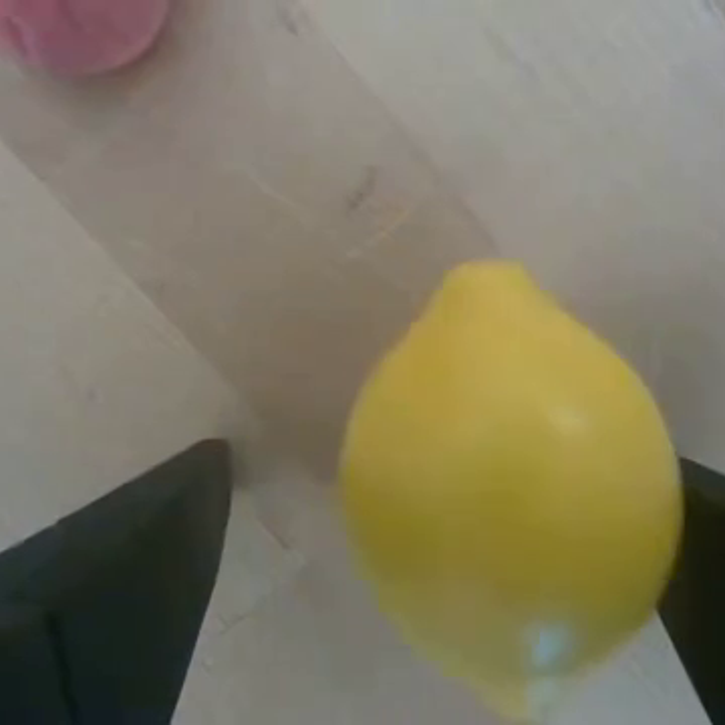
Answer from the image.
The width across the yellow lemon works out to 4.5 cm.
